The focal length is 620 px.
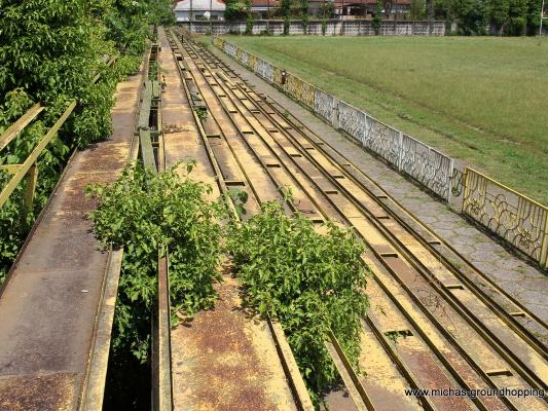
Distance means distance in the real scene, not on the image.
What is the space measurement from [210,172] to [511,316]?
7456 millimetres

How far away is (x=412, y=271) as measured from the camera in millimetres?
10671

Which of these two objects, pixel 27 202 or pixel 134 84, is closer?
pixel 27 202

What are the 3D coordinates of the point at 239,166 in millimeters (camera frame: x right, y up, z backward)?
(-918, 1012, -16271)

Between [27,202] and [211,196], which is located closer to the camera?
[27,202]

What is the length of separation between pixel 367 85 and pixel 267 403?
107ft

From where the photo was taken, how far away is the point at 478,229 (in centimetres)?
1304

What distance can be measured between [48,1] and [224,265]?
444 cm

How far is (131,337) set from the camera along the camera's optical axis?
286 inches

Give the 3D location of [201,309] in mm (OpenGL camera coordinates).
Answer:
(-823, -1176, -6979)

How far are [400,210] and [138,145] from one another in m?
6.01

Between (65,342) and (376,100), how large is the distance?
1091 inches

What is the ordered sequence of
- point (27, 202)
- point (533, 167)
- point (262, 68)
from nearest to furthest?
1. point (27, 202)
2. point (533, 167)
3. point (262, 68)

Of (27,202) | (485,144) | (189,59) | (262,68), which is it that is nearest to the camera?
(27,202)

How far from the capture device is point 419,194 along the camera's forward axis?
1523 cm

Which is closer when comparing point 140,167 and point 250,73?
point 140,167

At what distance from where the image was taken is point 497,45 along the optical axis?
7208 cm

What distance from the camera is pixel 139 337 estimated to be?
7.33 m

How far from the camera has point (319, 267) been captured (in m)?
7.06

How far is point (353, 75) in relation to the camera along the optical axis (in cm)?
4101

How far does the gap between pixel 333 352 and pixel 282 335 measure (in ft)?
2.45

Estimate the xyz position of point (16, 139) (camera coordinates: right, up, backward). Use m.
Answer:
(-3.37, 0.87, -8.08)

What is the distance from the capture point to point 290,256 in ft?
23.6
